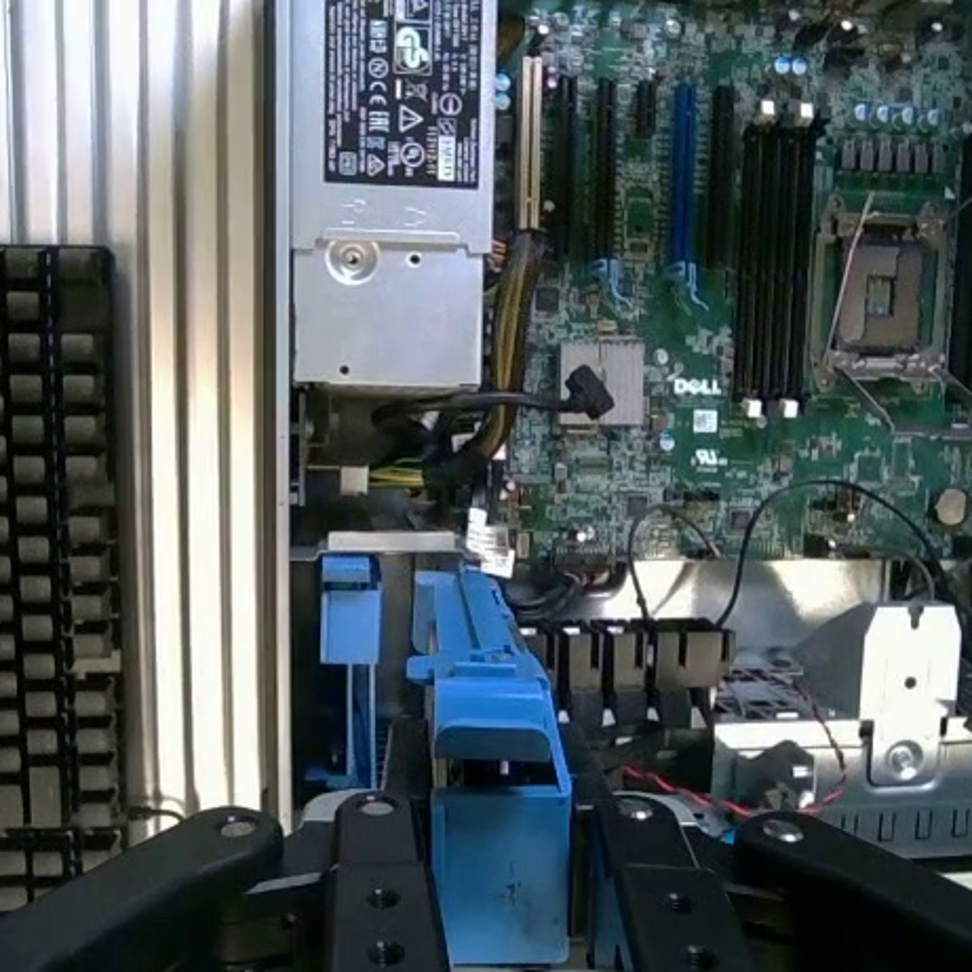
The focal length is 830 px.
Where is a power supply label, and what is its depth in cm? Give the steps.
Location: (401, 57)
Edges: (325, 94), (481, 94)
Apparent span = 481 − 325 = 156 px
Physical span ≈ 5.1 cm
Depth = focal length × physical span / apparent span = 830 × 5.1 / 156 = 27.1 cm
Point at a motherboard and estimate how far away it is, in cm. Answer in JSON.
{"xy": [781, 211], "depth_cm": 43.5}
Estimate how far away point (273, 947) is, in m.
0.100
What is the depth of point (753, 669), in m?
0.459
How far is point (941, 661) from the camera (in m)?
0.385
